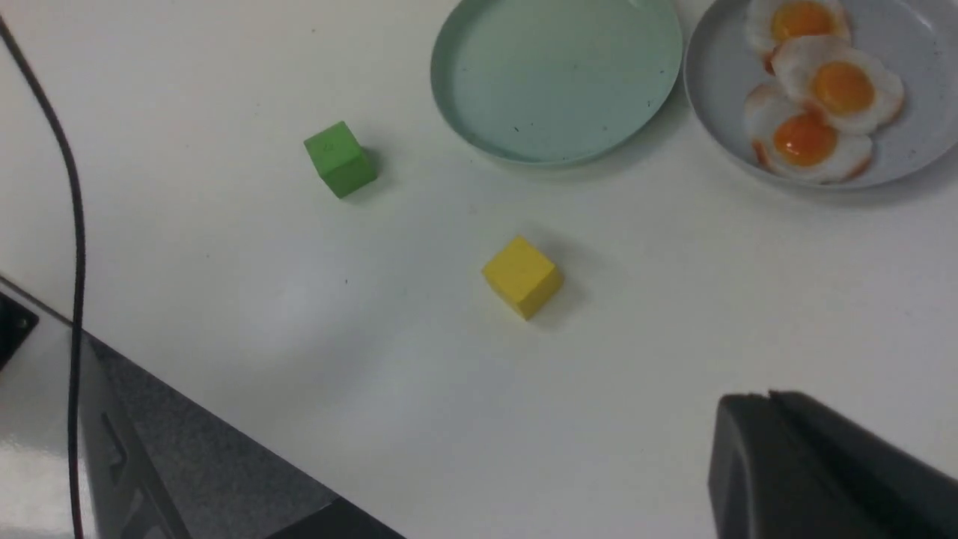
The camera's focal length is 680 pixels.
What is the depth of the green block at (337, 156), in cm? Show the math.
Physical span ≈ 4.8 cm
Opposite edges: (323, 131), (356, 189)
Span in the image = sqrt((356 - 323)^2 + (189 - 131)^2) = 67 px
Depth = focal length * physical span / span in the image = 680 * 4.8 / 67 = 48.7 cm
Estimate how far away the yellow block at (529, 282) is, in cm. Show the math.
Physical span ≈ 4.4 cm
Opposite edges: (500, 253), (547, 300)
Span in the image = sqrt((547 - 500)^2 + (300 - 253)^2) = 66 px
Depth = focal length * physical span / span in the image = 680 * 4.4 / 66 = 45.3 cm
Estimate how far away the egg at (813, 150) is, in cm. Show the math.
Physical span ≈ 8.3 cm
Opposite edges: (744, 112), (856, 175)
Span in the image = sqrt((856 - 744)^2 + (175 - 112)^2) = 129 px
Depth = focal length * physical span / span in the image = 680 * 8.3 / 129 = 43.8 cm
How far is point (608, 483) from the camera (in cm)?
40.9
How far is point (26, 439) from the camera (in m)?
0.489
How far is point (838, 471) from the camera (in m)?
0.088
